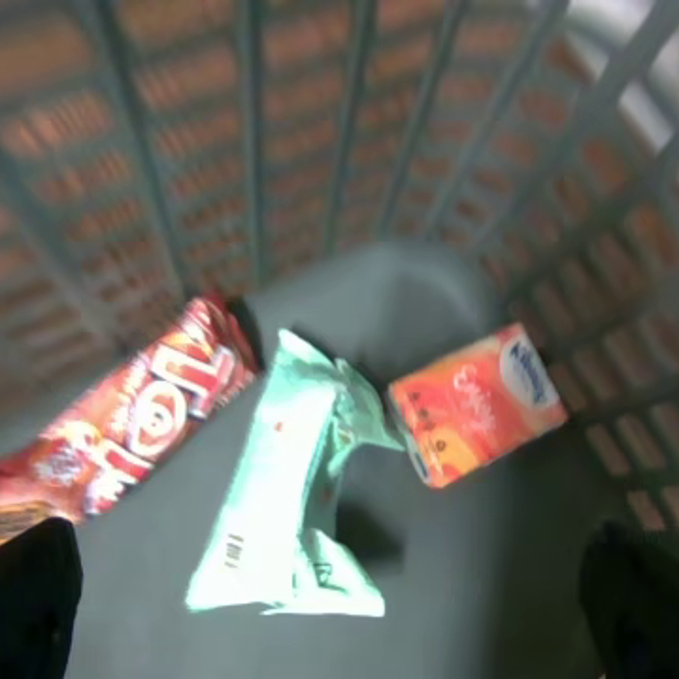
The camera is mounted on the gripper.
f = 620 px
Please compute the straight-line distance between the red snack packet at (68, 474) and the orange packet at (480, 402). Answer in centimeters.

I'd say 18 cm.

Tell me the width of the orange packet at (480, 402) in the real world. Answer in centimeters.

About 7 cm across.

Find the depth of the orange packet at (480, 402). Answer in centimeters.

Roughly 28 cm.

